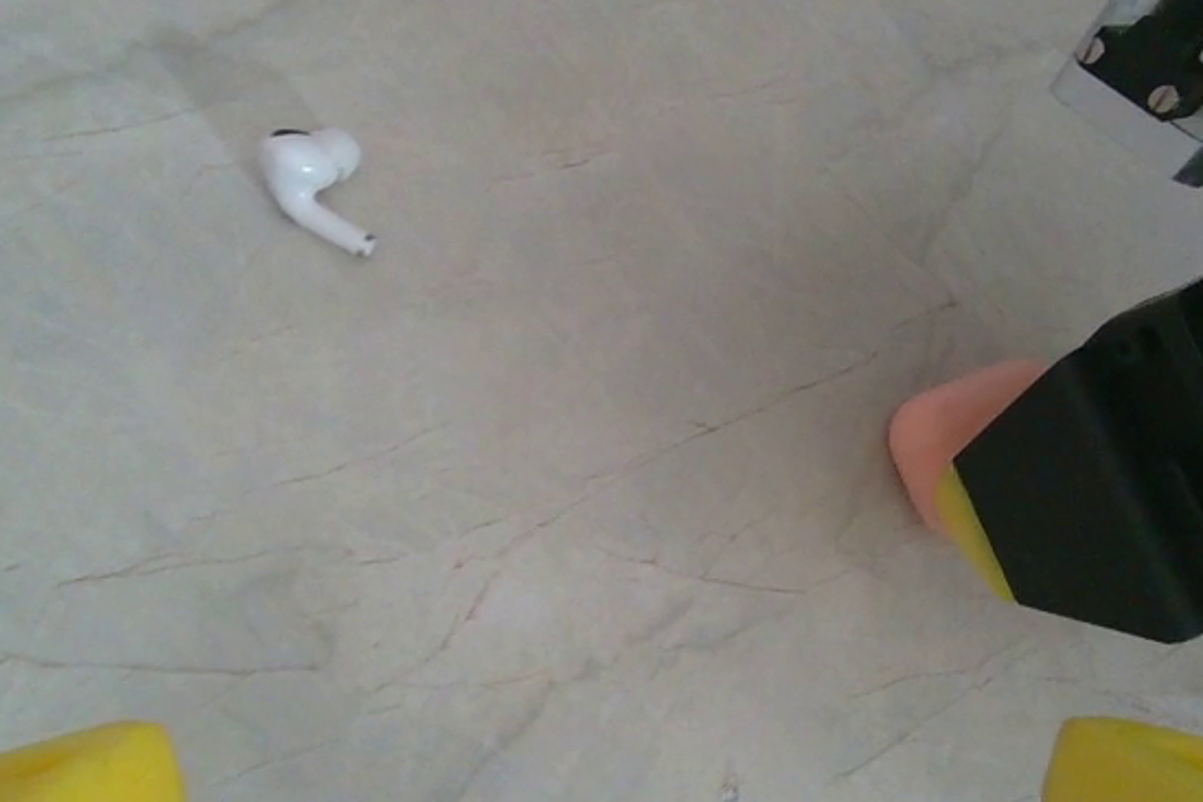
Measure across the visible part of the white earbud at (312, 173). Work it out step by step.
Physical size: about 2.4 cm
Edges: (306, 132), (324, 240)
Apparent size = sqrt((324 - 306)^2 + (240 - 132)^2) = 109 px
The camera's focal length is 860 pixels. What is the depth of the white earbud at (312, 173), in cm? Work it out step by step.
Distance = focal length * physical size / apparent size = 860 * 2.4 / 109 = 18.9 cm
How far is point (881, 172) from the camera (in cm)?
26.8
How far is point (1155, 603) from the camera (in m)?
0.166
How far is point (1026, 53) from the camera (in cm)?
30.0
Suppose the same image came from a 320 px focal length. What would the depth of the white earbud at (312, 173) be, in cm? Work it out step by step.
Distance = focal length * physical size / apparent size = 320 * 2.4 / 109 = 7.0 cm
